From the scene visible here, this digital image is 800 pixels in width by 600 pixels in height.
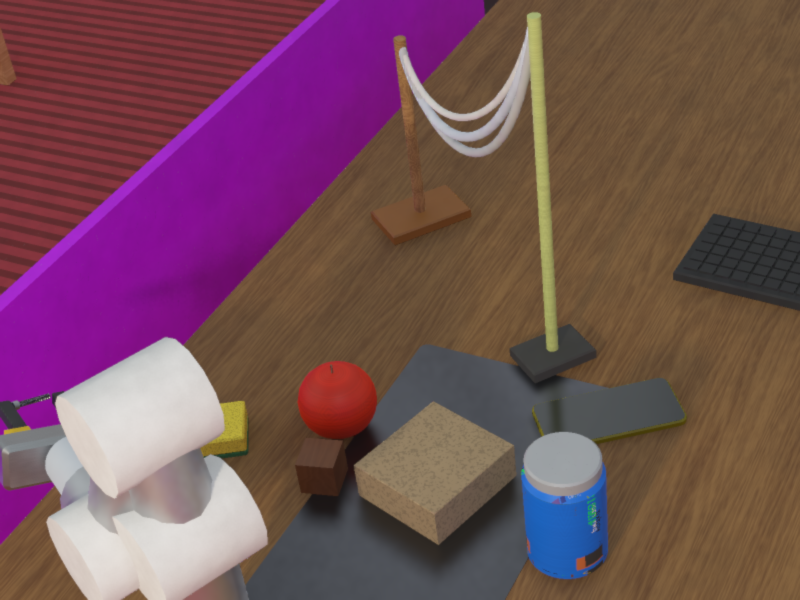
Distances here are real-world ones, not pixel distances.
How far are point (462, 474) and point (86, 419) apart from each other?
0.451 meters

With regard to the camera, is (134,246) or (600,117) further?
(600,117)

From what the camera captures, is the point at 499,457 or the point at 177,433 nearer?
the point at 177,433

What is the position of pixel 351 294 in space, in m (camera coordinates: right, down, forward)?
(-0.059, -0.007, 1.685)

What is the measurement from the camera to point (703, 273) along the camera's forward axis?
1619 mm

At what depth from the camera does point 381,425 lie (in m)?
1.494

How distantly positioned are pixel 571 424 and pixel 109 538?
1.759 feet

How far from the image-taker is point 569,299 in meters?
1.631

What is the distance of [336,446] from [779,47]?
1.022 metres

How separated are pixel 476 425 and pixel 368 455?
11.4 cm

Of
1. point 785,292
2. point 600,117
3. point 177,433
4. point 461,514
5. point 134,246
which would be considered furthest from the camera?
point 600,117

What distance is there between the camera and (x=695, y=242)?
1668 mm

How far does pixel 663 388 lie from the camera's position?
1.480m

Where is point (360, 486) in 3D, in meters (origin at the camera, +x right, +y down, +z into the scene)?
(-0.040, 0.187, 1.403)

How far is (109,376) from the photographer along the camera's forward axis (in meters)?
1.057

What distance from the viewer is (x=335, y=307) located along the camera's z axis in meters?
1.668

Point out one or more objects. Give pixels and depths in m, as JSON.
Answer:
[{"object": "block", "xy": [321, 466], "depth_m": 1.398}, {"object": "box", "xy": [435, 471], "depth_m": 1.369}]

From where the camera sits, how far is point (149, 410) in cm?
104.3
